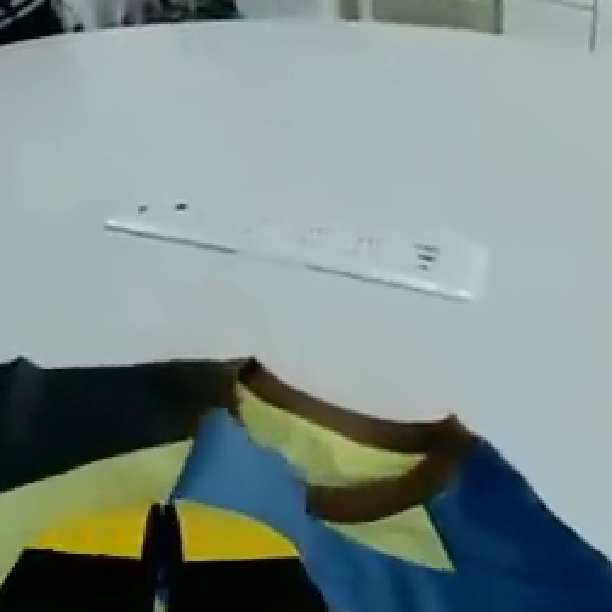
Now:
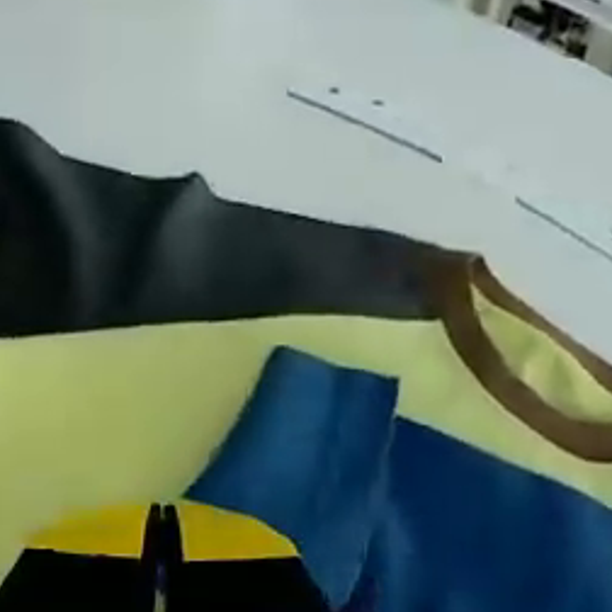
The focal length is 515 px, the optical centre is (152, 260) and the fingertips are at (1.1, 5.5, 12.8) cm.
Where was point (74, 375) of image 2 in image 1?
out of view
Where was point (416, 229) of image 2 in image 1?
[203, 344]
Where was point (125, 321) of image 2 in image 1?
out of view
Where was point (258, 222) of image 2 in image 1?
[72, 383]
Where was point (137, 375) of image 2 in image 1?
[9, 529]
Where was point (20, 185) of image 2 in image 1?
out of view
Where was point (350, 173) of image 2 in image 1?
[155, 298]
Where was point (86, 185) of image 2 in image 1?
out of view
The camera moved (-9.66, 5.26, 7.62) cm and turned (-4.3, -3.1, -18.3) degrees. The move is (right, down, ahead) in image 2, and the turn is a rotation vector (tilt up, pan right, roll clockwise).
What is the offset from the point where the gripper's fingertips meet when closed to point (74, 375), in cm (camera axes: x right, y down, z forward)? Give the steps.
In image 1: out of view, so can't triangulate
Depth by eye: about 16.7 cm
Right of the camera = (x - centre x) * depth / focal length = (74 - 152) * 16.7 / 515 = -2.5 cm
Down from the camera = (y - centre y) * depth / focal length = (375 - 260) * 16.7 / 515 = 3.7 cm
Offset = (right, down, depth) - fingertips = (-2.5, 3.7, 16.7) - (1.1, 5.5, 12.8) = (-3.6, -1.8, 3.9) cm
Between the fingers? no
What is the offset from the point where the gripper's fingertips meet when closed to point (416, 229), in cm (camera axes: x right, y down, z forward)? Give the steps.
In image 1: (203, 344)
Lens distortion: too large to triangulate
Depth by eye: about 23.3 cm
Right of the camera: about 13.2 cm
Down from the camera: about -1.6 cm
Offset = (right, down, depth) - fingertips = (13.2, -1.6, 23.3) - (1.1, 5.5, 12.8) = (12.1, -7.1, 10.5) cm
Between the fingers? no
